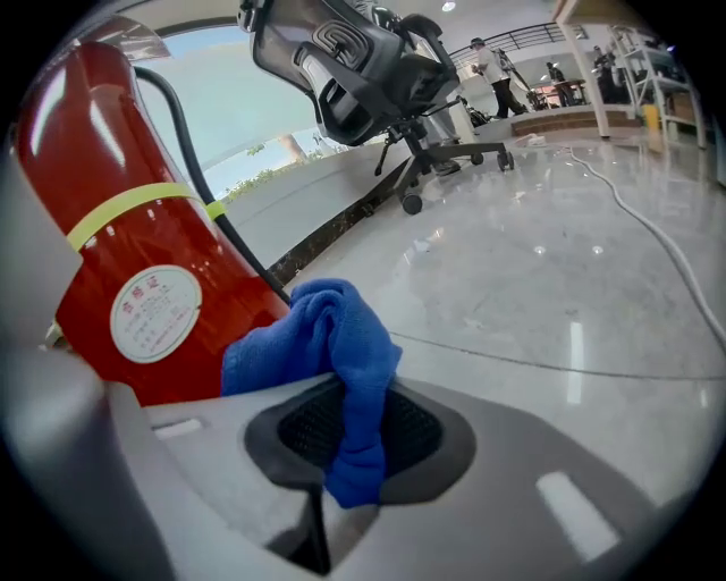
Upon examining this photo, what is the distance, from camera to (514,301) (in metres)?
0.132

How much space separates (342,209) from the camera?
0.812m

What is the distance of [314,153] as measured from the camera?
1061 millimetres

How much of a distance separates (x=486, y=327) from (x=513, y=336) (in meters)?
0.025

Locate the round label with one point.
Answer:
[155,316]

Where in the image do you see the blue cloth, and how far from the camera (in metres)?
(322,335), 0.100 metres

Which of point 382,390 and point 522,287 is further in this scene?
point 522,287

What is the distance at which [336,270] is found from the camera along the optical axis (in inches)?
18.01

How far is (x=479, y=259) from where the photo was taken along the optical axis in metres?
0.200

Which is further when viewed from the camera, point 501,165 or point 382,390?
point 501,165

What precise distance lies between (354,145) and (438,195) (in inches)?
14.12

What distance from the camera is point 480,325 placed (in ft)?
0.452

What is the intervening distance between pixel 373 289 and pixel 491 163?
32.38 inches

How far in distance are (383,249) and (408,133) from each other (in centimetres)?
54.3

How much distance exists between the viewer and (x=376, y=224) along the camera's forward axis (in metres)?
0.632

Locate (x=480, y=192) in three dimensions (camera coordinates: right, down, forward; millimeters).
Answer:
(309, -262, 366)

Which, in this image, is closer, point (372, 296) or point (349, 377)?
point (349, 377)

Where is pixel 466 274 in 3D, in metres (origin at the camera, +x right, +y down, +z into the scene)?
(0.128, -0.021, 0.194)

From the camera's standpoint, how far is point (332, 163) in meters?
0.757
